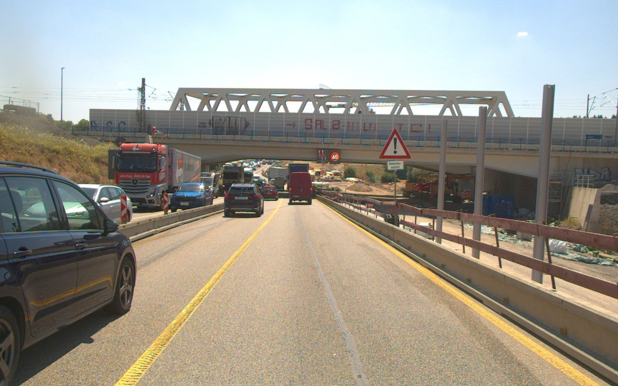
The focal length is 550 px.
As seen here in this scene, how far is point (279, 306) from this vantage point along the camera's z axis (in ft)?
23.7

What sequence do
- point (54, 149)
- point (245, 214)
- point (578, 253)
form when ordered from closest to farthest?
point (245, 214), point (578, 253), point (54, 149)

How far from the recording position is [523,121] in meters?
75.9

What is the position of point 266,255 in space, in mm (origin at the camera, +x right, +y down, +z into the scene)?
(-945, 1341, 12456)

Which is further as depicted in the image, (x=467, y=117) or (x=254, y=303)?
(x=467, y=117)

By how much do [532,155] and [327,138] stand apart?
24.7 metres

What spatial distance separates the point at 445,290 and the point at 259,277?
3068 millimetres

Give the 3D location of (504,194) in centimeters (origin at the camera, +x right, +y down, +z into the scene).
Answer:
(2345, 17, 6619)

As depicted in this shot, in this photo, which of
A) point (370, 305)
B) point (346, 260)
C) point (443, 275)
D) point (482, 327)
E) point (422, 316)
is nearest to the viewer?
point (482, 327)

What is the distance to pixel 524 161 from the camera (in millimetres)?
65098

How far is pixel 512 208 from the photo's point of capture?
64.1 metres

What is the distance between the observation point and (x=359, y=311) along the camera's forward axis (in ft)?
22.4

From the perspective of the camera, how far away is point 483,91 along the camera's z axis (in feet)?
255

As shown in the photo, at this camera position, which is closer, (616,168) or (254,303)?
(254,303)

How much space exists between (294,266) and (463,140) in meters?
71.0

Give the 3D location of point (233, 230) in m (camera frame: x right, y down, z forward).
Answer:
(-2.61, 1.25, 19.17)

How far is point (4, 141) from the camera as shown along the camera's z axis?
3811 centimetres

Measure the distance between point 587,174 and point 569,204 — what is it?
19.4 feet

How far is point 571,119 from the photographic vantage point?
7460 centimetres

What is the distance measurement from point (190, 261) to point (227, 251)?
1705 millimetres

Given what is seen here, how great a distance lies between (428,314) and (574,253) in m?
32.6

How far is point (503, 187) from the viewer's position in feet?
262

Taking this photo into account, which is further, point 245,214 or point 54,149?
point 54,149
